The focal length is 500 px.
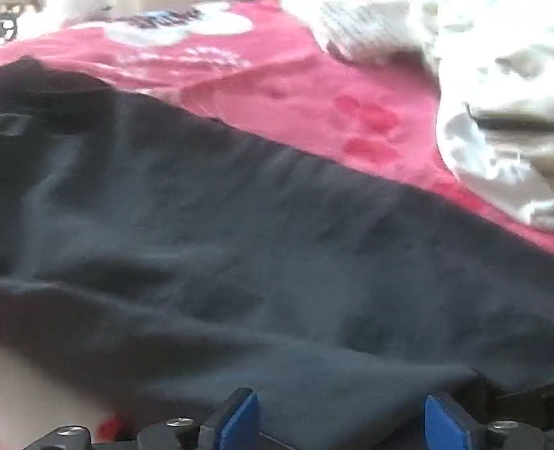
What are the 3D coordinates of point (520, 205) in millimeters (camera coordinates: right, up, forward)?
(186, 19, 352)

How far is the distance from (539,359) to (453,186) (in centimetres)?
17.4

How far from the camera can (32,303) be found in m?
0.20

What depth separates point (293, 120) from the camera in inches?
15.86

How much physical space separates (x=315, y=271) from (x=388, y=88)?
0.31 meters

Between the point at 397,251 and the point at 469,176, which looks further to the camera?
the point at 469,176

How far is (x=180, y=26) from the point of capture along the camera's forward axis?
54.0 centimetres

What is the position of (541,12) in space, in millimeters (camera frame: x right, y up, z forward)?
(283, 249, 465)

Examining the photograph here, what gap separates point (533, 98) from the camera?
396 mm

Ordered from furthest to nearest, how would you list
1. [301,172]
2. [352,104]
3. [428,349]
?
[352,104], [301,172], [428,349]

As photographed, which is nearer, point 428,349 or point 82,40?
point 428,349

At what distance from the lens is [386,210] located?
0.945 feet

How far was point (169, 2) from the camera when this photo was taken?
1.49 metres

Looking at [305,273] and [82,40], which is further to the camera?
[82,40]

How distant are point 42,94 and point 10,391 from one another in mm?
198

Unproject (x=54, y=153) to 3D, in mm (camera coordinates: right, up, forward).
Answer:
(-136, 46, 280)

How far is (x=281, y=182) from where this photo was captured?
30.1cm

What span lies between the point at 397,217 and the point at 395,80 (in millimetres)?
280

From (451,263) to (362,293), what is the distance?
0.204 ft

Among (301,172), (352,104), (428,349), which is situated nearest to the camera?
(428,349)

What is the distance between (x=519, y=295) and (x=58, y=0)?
1772mm

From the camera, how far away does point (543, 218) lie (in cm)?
34.3

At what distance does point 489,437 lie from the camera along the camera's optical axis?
9.0 cm
